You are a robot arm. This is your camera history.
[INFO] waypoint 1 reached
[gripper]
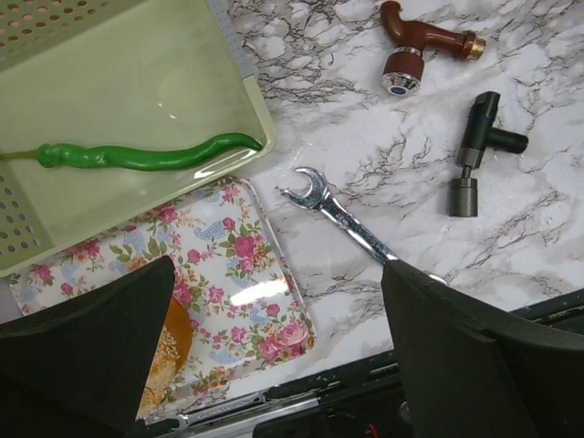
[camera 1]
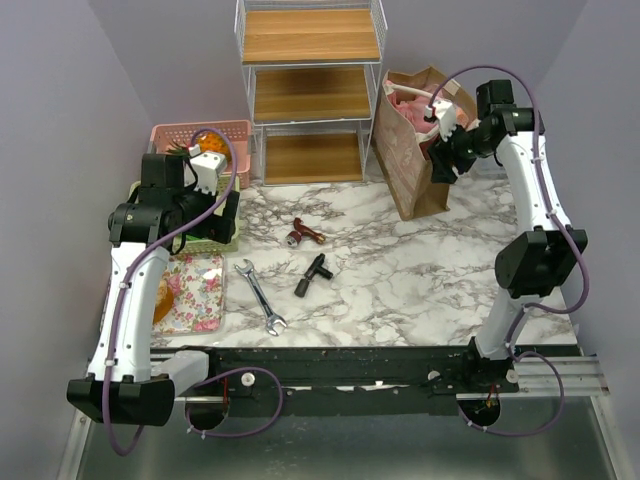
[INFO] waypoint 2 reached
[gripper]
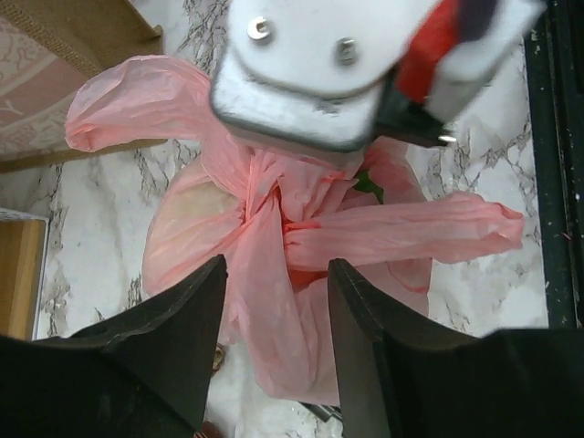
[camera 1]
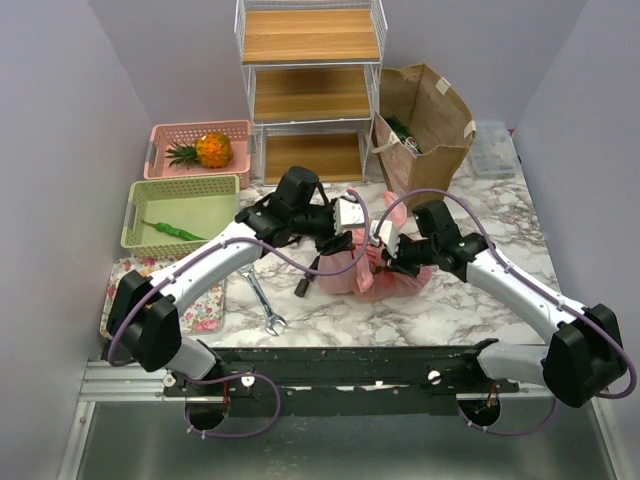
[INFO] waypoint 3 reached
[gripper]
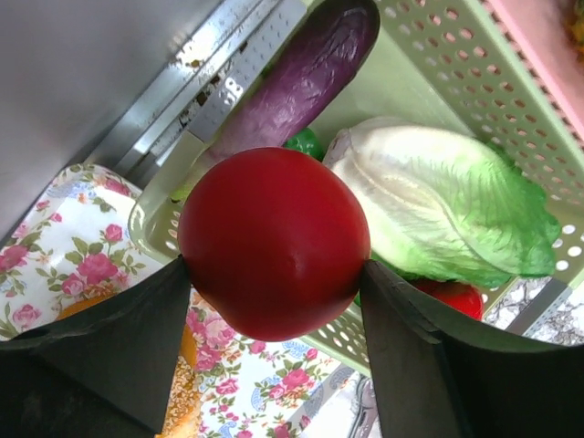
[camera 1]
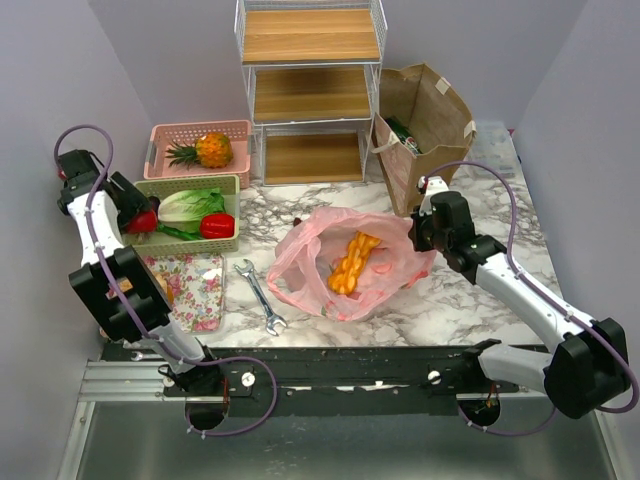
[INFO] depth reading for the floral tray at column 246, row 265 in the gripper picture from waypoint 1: 0.398 m
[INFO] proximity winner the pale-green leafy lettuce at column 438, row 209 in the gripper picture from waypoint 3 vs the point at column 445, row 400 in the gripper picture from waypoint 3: The point at column 445, row 400 in the gripper picture from waypoint 3
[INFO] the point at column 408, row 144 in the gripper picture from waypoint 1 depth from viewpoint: 0.382 m
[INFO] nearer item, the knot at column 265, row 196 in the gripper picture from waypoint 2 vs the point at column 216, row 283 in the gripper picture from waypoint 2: The point at column 216, row 283 in the gripper picture from waypoint 2
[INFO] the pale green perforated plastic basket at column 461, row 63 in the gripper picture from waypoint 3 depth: 0.227 m
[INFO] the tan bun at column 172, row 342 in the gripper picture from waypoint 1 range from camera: 0.341 m
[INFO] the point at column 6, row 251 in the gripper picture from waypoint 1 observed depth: 0.340 m
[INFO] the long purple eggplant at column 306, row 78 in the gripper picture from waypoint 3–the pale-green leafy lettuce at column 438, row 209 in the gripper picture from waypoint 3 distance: 0.108 m
